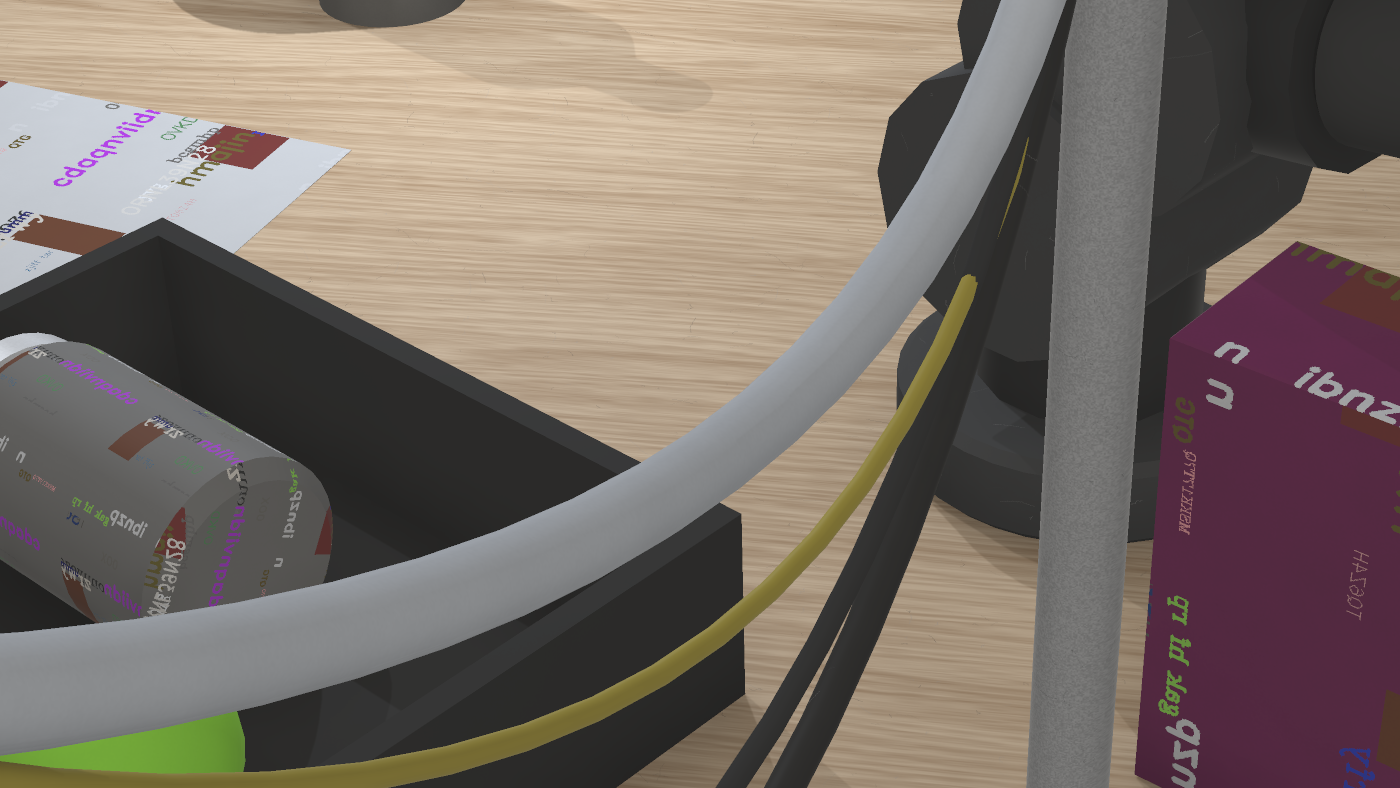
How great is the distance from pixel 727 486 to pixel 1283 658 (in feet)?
1.378

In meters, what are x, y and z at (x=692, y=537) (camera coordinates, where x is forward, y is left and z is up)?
(0.877, 0.002, -0.046)

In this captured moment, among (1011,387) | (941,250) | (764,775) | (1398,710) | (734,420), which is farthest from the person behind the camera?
(1011,387)

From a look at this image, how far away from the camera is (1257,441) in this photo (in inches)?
31.17

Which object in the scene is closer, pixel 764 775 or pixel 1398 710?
pixel 1398 710

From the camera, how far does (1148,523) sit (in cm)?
98.6

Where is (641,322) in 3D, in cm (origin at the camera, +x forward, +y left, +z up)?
(112.9, 2.4, 2.9)

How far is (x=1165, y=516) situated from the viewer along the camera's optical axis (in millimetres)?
829

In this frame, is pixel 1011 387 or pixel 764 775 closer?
pixel 764 775

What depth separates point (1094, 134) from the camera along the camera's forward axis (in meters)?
0.621

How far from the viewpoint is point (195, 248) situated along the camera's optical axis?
103.9 centimetres

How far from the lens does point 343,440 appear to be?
3.341 ft

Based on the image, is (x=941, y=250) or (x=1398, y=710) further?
(x=1398, y=710)

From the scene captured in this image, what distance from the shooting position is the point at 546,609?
96.5 cm

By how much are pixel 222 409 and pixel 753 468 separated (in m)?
0.648

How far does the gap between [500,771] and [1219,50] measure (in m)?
0.316

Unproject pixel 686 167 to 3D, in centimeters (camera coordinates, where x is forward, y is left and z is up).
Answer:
(123.9, 0.6, 10.2)

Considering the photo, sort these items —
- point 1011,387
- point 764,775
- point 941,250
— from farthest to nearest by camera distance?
point 1011,387 → point 764,775 → point 941,250

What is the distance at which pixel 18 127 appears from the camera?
1288 millimetres

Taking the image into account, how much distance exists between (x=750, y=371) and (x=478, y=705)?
0.307 m

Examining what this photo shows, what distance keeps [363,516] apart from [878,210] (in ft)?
0.994

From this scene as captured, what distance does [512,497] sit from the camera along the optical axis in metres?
0.957

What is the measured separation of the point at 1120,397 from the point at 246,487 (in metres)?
0.347
